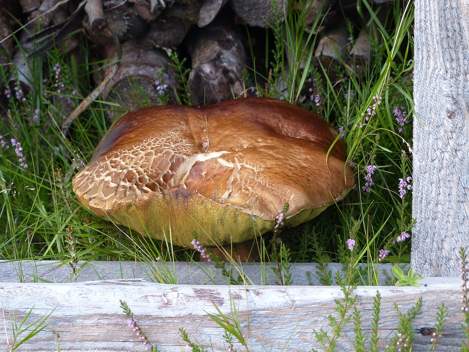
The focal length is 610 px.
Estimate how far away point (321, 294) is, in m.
0.40
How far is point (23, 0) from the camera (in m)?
0.69
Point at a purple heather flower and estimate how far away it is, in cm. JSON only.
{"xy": [19, 153], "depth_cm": 61.3}
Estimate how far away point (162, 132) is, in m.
0.50
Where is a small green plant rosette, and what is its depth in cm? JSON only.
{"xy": [406, 278], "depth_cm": 41.0}
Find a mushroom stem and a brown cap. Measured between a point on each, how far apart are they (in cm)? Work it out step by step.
Mushroom stem: pixel (238, 252), depth ≈ 52.1 cm
Brown cap: pixel (215, 170), depth ≈ 46.4 cm
Offset across the image ≈ 7.1 cm
Depth offset = 52.1 - 46.4 = 5.7 cm
Straight-line distance = √(offset across the image² + depth offset²) = √(7.1² + 5.7²) = 9.1 cm
